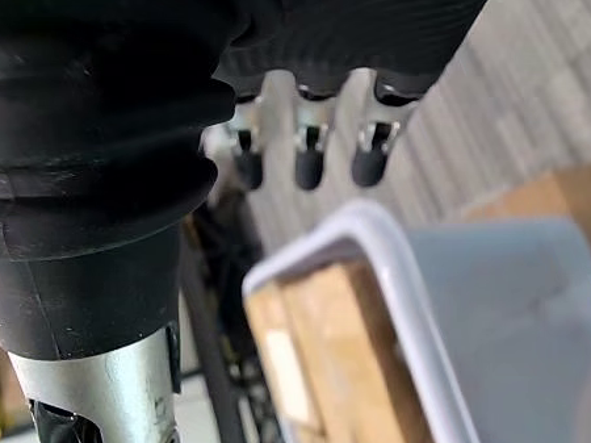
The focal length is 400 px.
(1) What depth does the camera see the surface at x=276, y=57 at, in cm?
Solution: 9.9
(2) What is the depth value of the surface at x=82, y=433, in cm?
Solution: 6.3
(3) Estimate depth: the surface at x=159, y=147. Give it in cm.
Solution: 5.8
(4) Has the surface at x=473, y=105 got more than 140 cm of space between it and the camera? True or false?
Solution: false
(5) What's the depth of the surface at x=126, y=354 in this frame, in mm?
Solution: 63
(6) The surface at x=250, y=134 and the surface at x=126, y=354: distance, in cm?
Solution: 11.6
